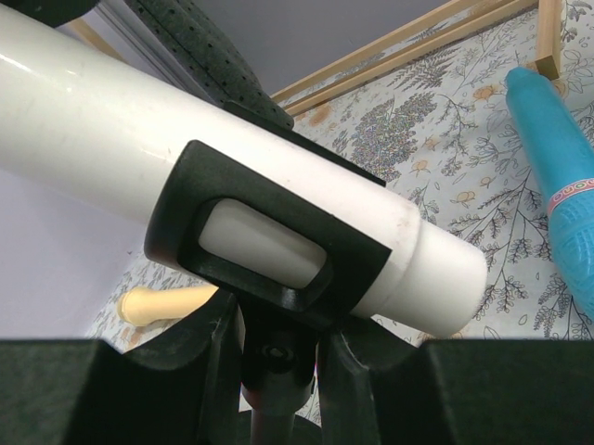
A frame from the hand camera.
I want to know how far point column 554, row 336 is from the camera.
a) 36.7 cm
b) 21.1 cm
b) 21.1 cm
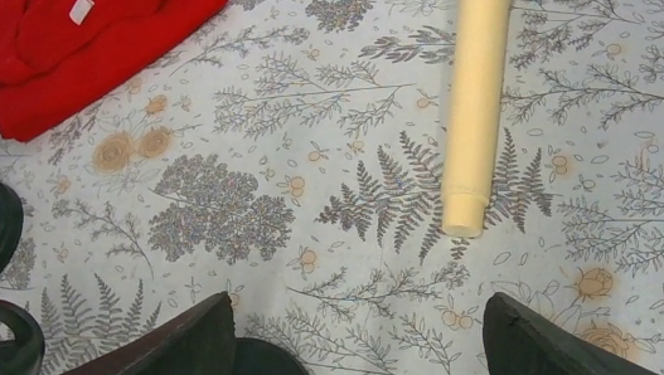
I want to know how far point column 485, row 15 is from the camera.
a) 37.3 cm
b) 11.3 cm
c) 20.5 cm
a) 37.3 cm
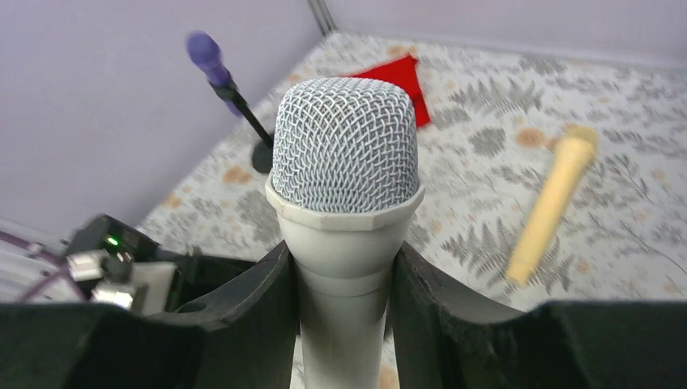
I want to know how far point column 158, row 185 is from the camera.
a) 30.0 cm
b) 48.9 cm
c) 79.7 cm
c) 79.7 cm
